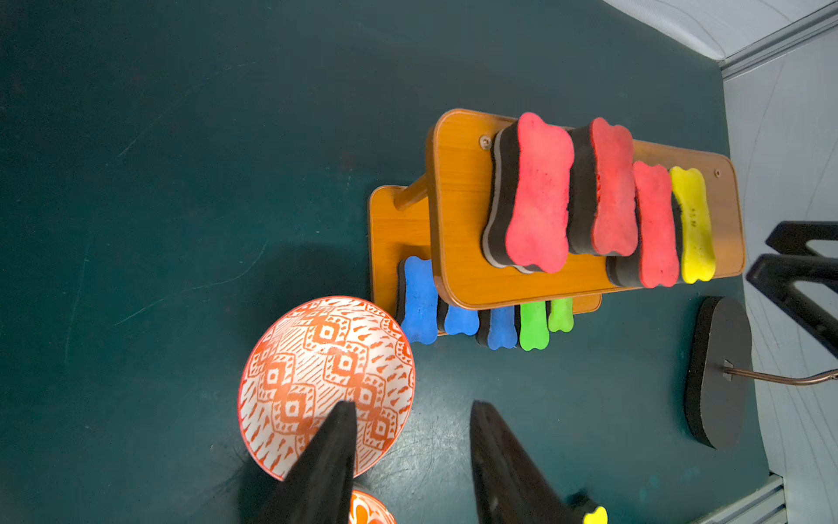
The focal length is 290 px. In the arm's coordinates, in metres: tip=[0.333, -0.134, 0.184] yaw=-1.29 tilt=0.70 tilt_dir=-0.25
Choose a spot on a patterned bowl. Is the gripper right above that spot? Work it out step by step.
Patterned bowl: pixel (333, 353)
Spot straight below the gripper: (339, 343)
Offset right in the picture ≈ -0.004 m
Offset up in the picture ≈ -0.008 m
Picture right, in the arm's axes = (cos(yaw), sin(yaw)) = (cos(-1.29), sin(-1.29)) = (0.277, -0.961)
Picture up, in the arm's axes = (-sin(yaw), cos(yaw)) = (0.961, 0.277)
Move = offset right × picture right + offset up × picture up = -0.004 × (0.277, -0.961) + (-0.008) × (0.961, 0.277) = (-0.009, 0.002) m
Target = tip + move = (0.333, -0.134) + (-0.009, 0.002) = (0.324, -0.132) m
Length of the move = √((-0.009)² + 0.002²) = 0.009 m
Lined up (within 0.02 m)? 0.009 < 0.02, so yes
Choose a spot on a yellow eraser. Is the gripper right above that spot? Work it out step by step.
Yellow eraser: pixel (688, 179)
Spot straight below the gripper: (339, 343)
Offset right in the picture ≈ 0.191 m
Offset up in the picture ≈ 0.103 m
Picture right, in the arm's axes = (cos(yaw), sin(yaw)) = (cos(-1.29), sin(-1.29)) = (0.277, -0.961)
Picture up, in the arm's axes = (-sin(yaw), cos(yaw)) = (0.961, 0.277)
Move = offset right × picture right + offset up × picture up = 0.191 × (0.277, -0.961) + 0.103 × (0.961, 0.277) = (0.152, -0.155) m
Target = tip + move = (0.333, -0.134) + (0.152, -0.155) = (0.485, -0.289) m
Length of the move = √(0.152² + (-0.155)²) = 0.217 m
Lined up (within 0.02 m)? 0.217 ≥ 0.02, so no
